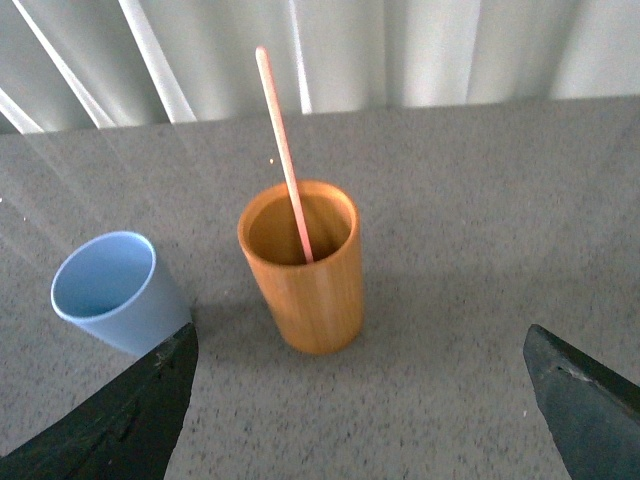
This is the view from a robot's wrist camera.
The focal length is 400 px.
> For a narrow frame that holds only half the photo, left or right, which half should go in so the blue cup is excluded?
right
> Which way should the gripper move sideways to back away from the blue cup, right or left, from the camera's view?
right
